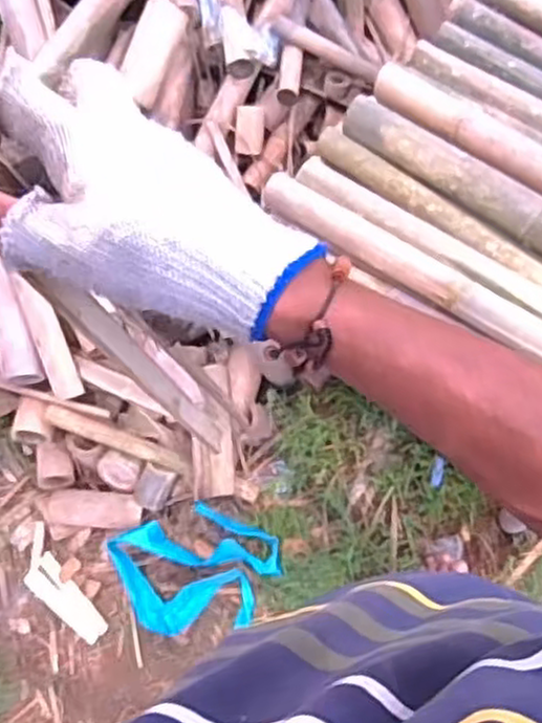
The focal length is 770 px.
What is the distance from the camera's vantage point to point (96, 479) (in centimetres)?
160.2

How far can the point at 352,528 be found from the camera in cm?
151.8

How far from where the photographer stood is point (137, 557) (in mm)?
1545

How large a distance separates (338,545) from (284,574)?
120 mm

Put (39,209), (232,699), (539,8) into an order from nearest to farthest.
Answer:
(39,209), (232,699), (539,8)

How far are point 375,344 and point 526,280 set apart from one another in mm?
1032

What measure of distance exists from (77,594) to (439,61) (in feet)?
4.311

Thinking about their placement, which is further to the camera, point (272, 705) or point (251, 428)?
point (251, 428)

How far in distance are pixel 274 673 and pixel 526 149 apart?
123.9cm

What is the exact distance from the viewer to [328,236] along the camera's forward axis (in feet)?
4.420

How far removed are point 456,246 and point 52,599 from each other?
106.1 cm

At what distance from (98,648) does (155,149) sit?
140.7cm

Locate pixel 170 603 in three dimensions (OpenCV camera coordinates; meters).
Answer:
(-0.193, 0.479, 1.549)

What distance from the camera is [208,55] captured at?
161.1cm

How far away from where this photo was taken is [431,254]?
1326 millimetres

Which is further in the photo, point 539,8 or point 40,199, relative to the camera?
point 539,8

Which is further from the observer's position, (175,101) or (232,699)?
(175,101)

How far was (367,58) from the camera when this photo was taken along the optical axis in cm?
170.4

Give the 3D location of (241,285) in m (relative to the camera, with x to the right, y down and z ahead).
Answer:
(-0.011, -0.031, 0.320)

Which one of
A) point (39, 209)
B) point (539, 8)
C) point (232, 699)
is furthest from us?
point (539, 8)

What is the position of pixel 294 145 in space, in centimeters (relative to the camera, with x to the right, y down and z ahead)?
(5.5, -45.4, 165.2)

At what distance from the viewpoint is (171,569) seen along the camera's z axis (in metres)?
1.580

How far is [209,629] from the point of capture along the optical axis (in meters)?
1.527
